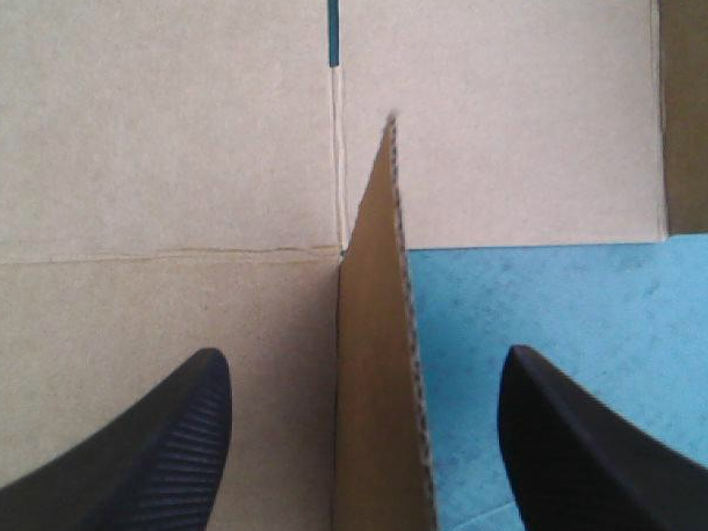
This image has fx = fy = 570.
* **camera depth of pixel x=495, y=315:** 19.1 centimetres
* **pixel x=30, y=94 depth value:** 19.5 centimetres
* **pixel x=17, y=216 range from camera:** 19.4 centimetres
